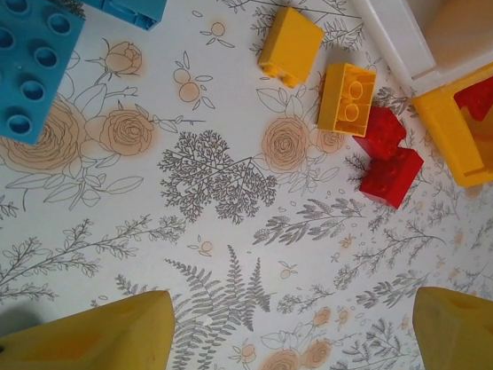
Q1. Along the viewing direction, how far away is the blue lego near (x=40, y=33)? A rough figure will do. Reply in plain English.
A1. The depth at the blue lego near (x=40, y=33) is 6 inches.

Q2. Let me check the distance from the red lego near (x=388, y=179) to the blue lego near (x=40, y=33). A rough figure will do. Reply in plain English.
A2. The actual distance between the red lego near (x=388, y=179) and the blue lego near (x=40, y=33) is close to 9 inches.

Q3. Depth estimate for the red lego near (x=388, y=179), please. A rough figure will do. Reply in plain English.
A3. The estimated depth of the red lego near (x=388, y=179) from the camera is 11 inches.

